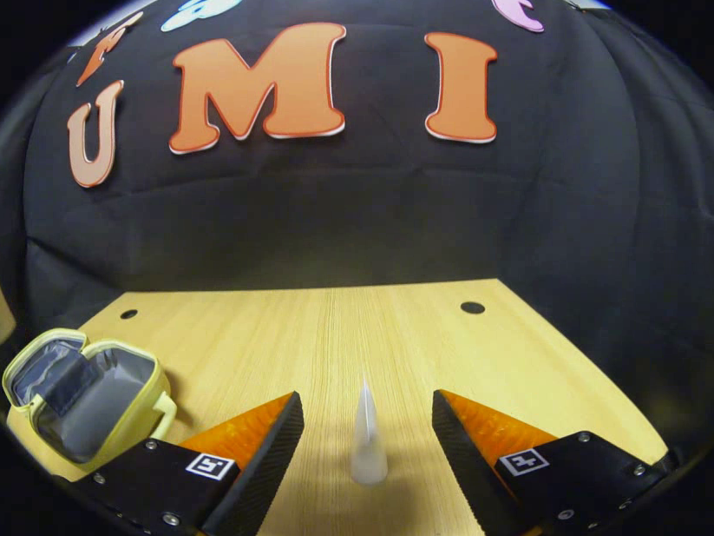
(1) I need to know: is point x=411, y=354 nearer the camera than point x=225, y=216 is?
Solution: yes
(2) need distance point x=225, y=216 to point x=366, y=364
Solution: around 17.2 inches
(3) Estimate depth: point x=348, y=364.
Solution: around 16.3 inches
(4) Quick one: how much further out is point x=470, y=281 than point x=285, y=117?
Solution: around 9.4 inches
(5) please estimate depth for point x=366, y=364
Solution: around 16.2 inches
